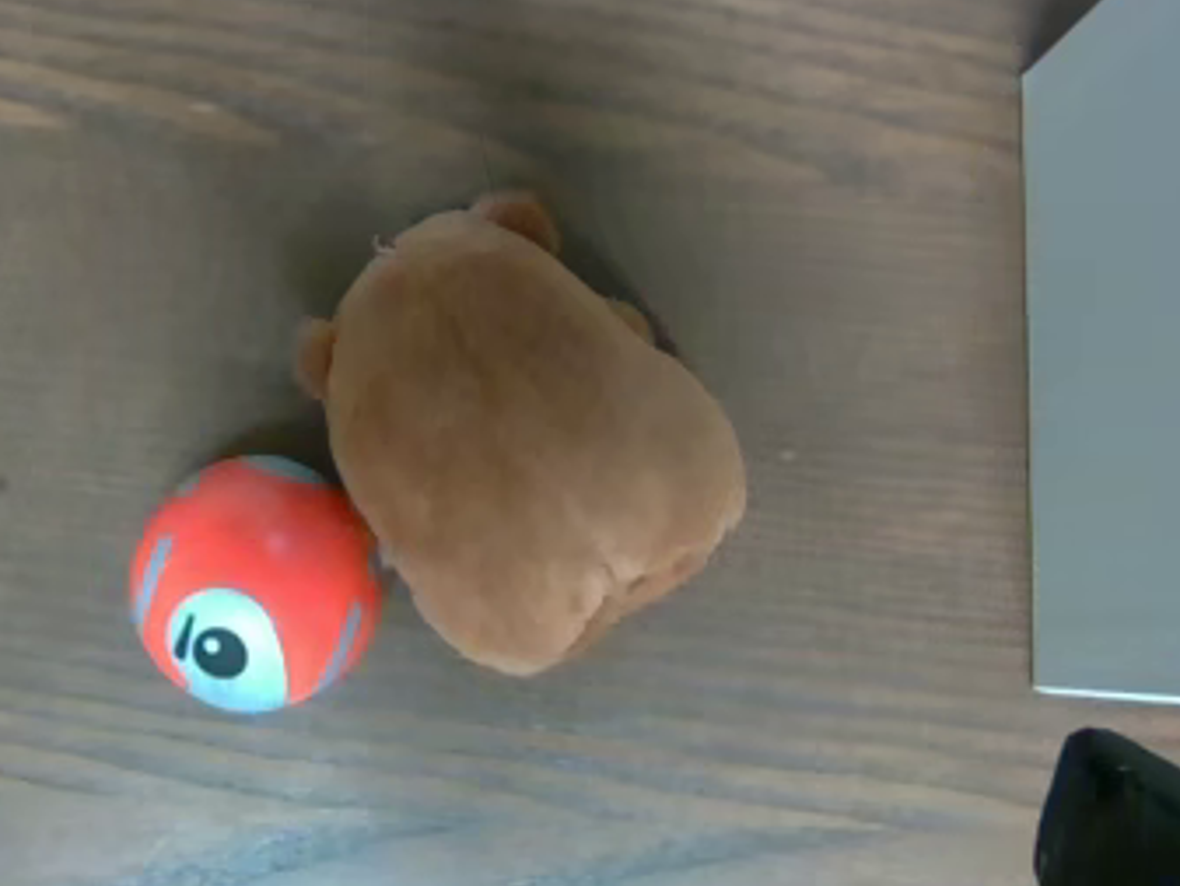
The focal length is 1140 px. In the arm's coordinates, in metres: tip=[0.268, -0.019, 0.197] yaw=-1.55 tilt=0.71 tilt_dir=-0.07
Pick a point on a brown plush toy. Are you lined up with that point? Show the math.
Brown plush toy: pixel (537, 457)
Where the gripper would land if lowered straight down: (422, 715)
Error right in the picture: about 0.020 m
Error up in the picture: about 0.052 m
Picture right, in the arm's axes = (cos(yaw), sin(yaw)) = (cos(-1.55), sin(-1.55)) = (0.021, -1.000)
Picture up, in the arm's axes = (-sin(yaw), cos(yaw)) = (1.000, 0.021)
Move = error right * picture right + error up * picture up = 0.020 * (0.021, -1.000) + 0.052 * (1.000, 0.021) = (0.052, -0.019) m
Target = tip + move = (0.268, -0.019) + (0.052, -0.019) = (0.320, -0.038) m
Length of the move = sqrt(0.052^2 + (-0.019)^2) = 0.055 m
Lined up (within 0.02 m)? 0.055 >= 0.02, so no
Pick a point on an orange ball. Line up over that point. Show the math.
Orange ball: pixel (257, 555)
Where the gripper would land if lowered straight down: (422, 715)
Error right in the picture: about -0.038 m
Error up in the picture: about 0.035 m
Picture right, in the arm's axes = (cos(yaw), sin(yaw)) = (cos(-1.55), sin(-1.55)) = (0.021, -1.000)
Picture up, in the arm's axes = (-sin(yaw), cos(yaw)) = (1.000, 0.021)
Move = error right * picture right + error up * picture up = -0.038 * (0.021, -1.000) + 0.035 * (1.000, 0.021) = (0.034, 0.039) m
Target = tip + move = (0.268, -0.019) + (0.034, 0.039) = (0.302, 0.020) m
Length of the move = sqrt(0.034^2 + 0.039^2) = 0.052 m
Already lined up (within 0.02 m)? 0.052 >= 0.02, so no
